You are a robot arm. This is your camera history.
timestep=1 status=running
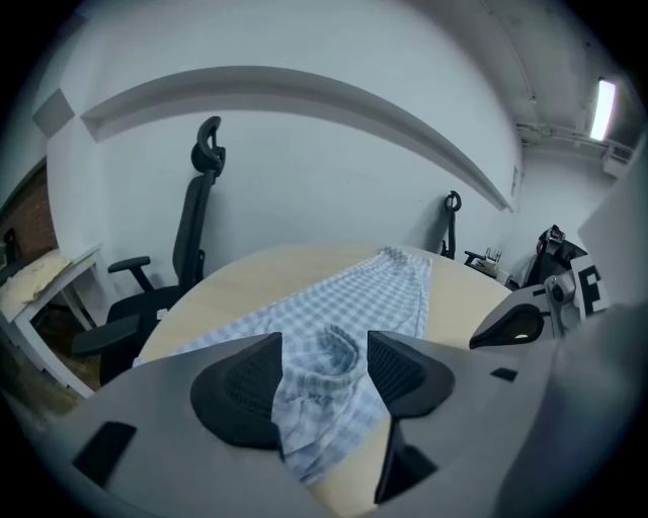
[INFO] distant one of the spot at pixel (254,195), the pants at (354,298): the spot at pixel (254,195)
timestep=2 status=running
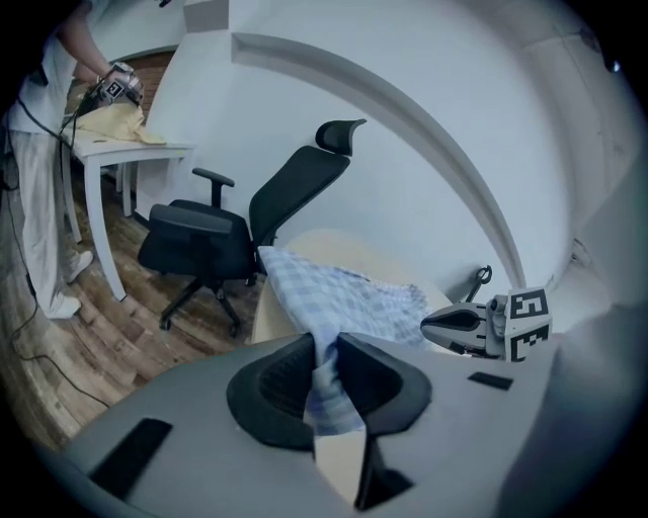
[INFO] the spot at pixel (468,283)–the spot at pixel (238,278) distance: 198.2 cm
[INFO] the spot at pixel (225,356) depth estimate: 6.3 cm
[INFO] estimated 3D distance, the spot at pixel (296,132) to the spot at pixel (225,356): 100.4 cm
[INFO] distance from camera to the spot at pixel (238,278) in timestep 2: 60.1 cm
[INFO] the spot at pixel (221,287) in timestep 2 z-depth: 69.6 cm
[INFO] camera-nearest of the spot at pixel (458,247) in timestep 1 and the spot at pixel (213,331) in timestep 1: the spot at pixel (213,331) in timestep 1
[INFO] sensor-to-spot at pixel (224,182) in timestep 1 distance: 62.3 cm
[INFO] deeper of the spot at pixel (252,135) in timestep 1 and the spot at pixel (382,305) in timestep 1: the spot at pixel (252,135) in timestep 1
